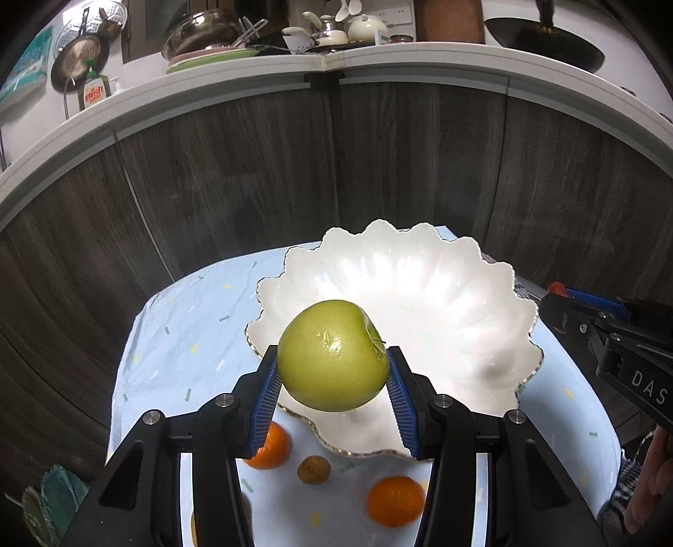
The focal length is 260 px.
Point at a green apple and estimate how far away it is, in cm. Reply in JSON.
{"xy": [332, 357], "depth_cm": 8.7}
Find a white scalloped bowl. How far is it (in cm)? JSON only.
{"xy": [433, 298], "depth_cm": 30.4}
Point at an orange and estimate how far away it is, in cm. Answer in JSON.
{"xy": [274, 452], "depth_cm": 17.2}
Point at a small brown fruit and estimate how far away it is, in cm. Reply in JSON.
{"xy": [314, 470], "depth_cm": 16.5}
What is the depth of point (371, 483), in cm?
16.7
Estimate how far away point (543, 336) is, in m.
0.237
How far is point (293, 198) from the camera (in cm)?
55.2
